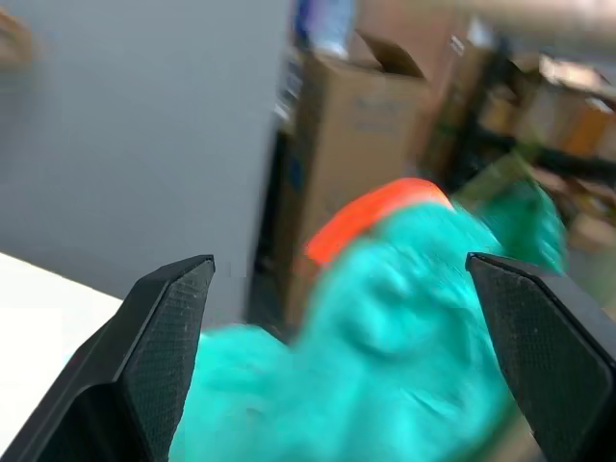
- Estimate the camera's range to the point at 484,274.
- 10 centimeters
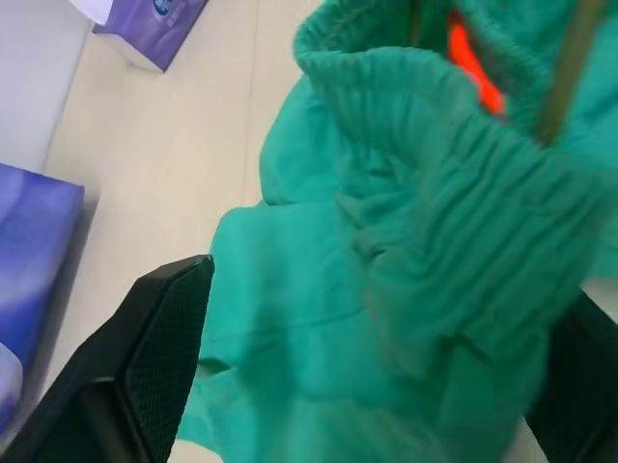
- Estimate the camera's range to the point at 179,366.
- 8 centimeters
